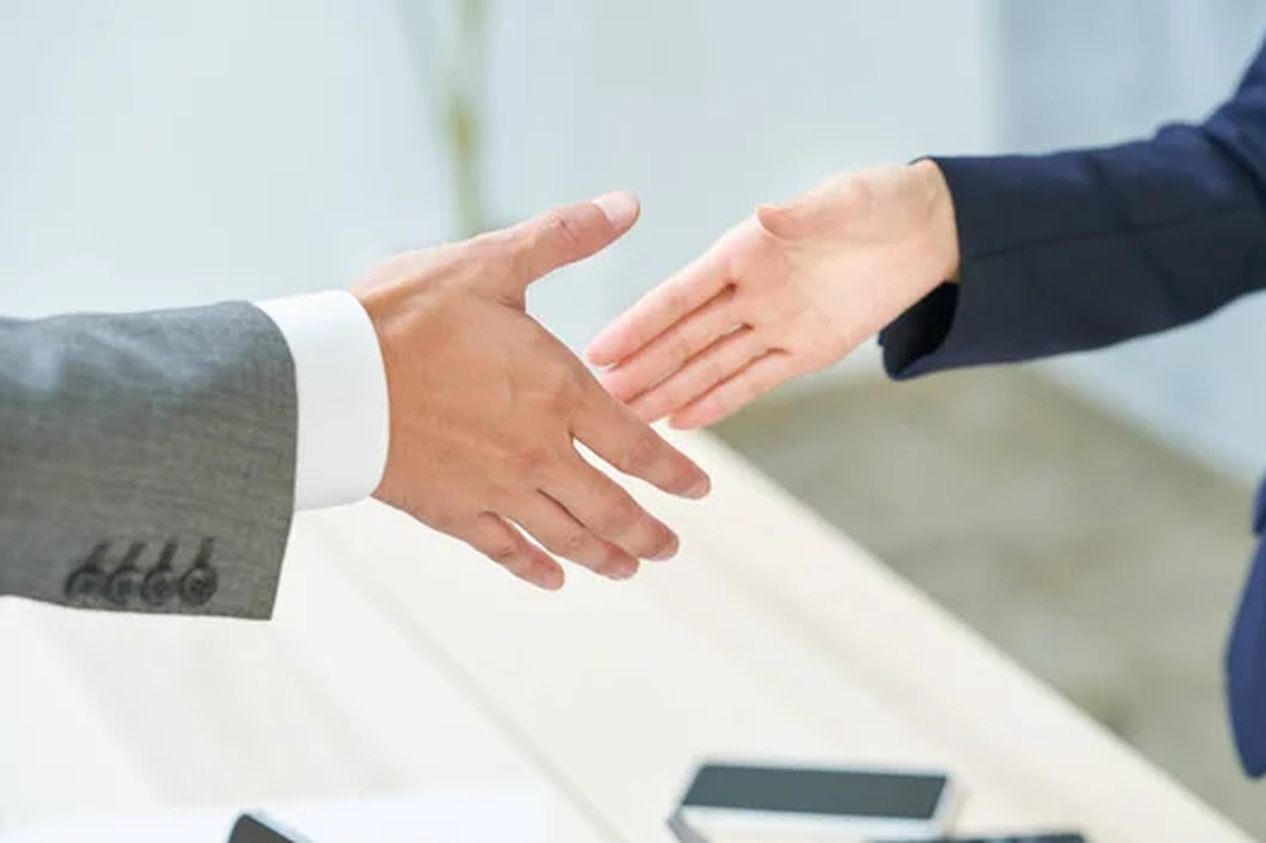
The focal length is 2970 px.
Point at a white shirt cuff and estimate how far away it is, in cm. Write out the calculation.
Pixel: (335, 397)
Endpoints: (323, 292), (345, 502)
Size in the image = √((345 − 323)² + (502 − 292)²) = 211 px
Real size ≈ 9.0 cm
Depth = focal length × real size / size in the image = 2970 × 9.0 / 211 = 126.7 cm
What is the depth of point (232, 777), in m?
1.55
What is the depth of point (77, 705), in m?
1.63
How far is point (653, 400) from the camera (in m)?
1.43
